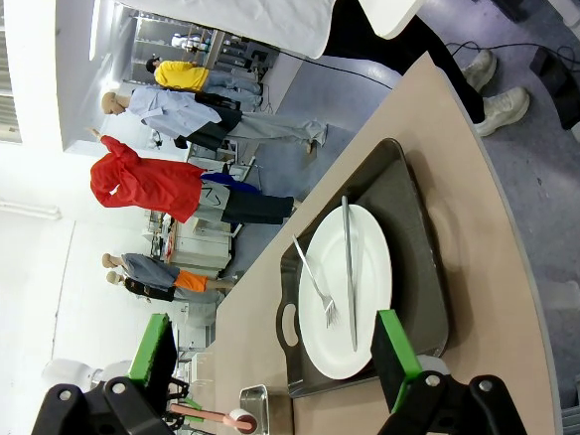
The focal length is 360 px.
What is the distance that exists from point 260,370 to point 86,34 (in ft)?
14.625

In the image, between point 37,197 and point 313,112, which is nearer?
point 313,112

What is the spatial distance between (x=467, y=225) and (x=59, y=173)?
219.50 inches

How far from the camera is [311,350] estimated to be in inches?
22.32

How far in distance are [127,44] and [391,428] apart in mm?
6619

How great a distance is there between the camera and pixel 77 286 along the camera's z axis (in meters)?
4.812

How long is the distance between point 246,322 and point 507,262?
2.627 feet

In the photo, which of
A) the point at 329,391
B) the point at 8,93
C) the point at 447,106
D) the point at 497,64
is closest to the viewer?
the point at 447,106

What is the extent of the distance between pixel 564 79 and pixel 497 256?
42.77 inches

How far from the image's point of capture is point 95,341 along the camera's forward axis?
4.649 m

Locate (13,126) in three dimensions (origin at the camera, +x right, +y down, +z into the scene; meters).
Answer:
(-3.990, -1.359, 4.014)

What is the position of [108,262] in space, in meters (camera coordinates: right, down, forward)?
(-2.119, 0.519, 3.833)

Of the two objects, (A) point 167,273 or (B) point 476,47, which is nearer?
(B) point 476,47

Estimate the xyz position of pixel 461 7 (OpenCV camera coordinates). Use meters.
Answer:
(0.832, -1.019, 1.399)

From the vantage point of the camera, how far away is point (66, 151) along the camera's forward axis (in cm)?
440.9

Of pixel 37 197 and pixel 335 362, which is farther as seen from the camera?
pixel 37 197

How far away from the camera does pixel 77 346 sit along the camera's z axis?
4479 millimetres

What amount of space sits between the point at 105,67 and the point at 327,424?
5816 millimetres

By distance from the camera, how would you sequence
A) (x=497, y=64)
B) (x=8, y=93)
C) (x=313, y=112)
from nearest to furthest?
(x=497, y=64), (x=313, y=112), (x=8, y=93)

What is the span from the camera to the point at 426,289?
15.34 inches

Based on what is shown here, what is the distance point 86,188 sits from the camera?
486.7 cm

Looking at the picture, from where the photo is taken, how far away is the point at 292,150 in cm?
301.0

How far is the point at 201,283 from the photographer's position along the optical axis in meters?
3.981
